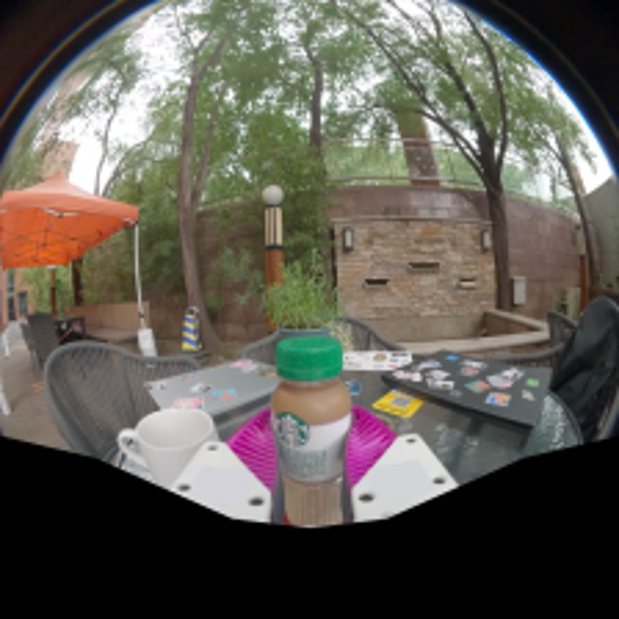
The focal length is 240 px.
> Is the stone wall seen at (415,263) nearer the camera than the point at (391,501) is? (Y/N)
N
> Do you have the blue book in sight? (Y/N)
N
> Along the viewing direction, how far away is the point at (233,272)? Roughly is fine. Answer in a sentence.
Along the camera's viewing axis, the point at (233,272) is 2.6 metres out.
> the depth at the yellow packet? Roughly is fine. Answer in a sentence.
From the lens, the yellow packet is about 0.4 metres away.
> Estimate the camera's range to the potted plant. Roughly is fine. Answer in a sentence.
The distance between the camera and the potted plant comes out to 0.6 metres.
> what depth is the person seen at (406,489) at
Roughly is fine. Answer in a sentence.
No person in view, so I can't say.
